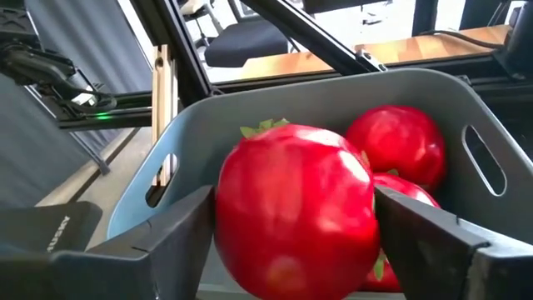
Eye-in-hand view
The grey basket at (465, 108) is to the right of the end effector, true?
yes
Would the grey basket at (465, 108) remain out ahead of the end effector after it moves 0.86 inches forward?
yes
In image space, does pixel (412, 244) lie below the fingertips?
yes
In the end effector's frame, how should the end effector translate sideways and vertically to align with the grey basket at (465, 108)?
right 3.8 inches, up 1.0 inches
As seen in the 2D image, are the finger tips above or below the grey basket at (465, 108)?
below
